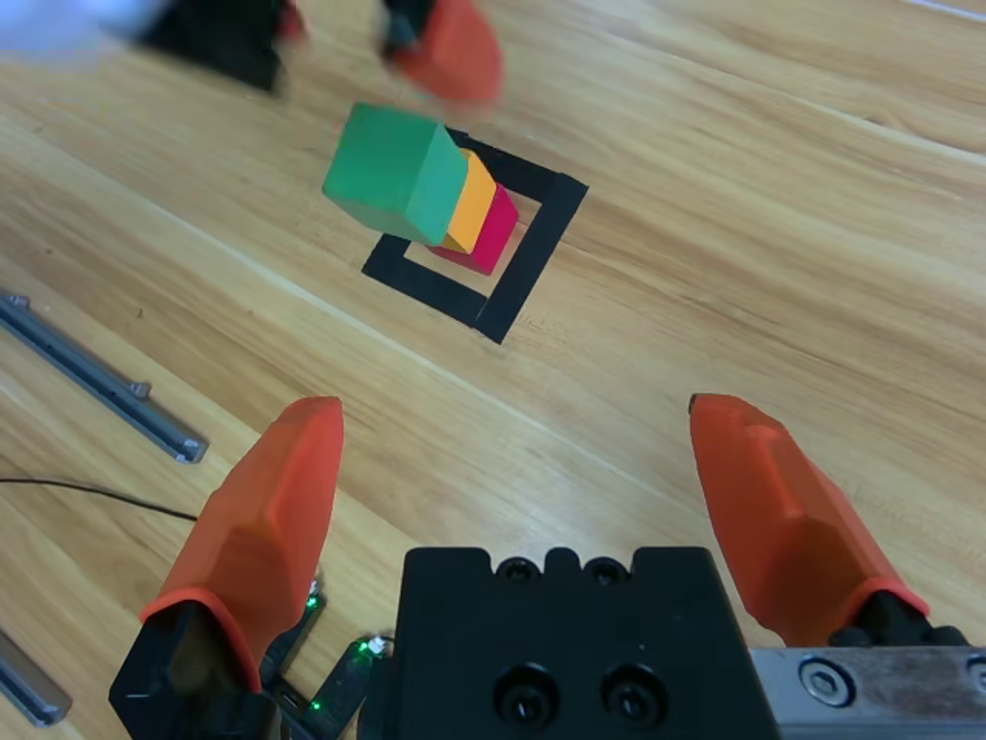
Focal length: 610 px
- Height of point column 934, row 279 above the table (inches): 0.0
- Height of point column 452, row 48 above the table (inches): 6.8
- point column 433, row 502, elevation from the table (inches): 0.0
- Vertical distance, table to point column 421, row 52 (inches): 7.2
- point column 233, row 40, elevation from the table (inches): 8.1
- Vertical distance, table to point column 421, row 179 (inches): 4.5
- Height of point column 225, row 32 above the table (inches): 8.2
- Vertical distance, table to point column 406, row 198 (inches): 4.6
